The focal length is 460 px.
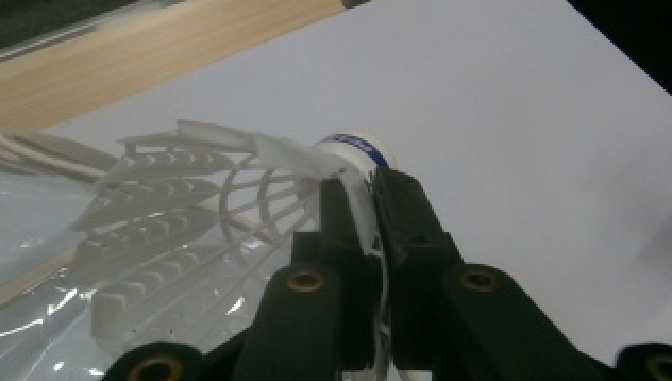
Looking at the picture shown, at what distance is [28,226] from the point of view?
34.2 centimetres

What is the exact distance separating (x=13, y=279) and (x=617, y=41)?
2.465 ft

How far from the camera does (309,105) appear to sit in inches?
17.53

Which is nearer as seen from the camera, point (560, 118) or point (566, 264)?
point (566, 264)

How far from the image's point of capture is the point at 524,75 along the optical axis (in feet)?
1.741

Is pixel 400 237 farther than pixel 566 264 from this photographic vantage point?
No

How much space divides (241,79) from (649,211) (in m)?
0.438

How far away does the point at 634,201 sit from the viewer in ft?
1.601

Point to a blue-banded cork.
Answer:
(354, 150)

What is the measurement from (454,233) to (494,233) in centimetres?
4.1

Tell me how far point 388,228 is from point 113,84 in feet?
1.372

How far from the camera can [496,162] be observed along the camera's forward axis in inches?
18.46

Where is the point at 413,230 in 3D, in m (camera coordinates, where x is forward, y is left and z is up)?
(0.085, -0.014, -0.007)

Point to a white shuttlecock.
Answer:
(192, 211)

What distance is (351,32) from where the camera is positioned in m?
0.498

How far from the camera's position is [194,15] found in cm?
48.5

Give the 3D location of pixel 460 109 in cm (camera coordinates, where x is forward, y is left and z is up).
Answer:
(48.8, -13.0, 8.5)

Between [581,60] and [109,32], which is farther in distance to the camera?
[581,60]

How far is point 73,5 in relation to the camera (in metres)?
1.196
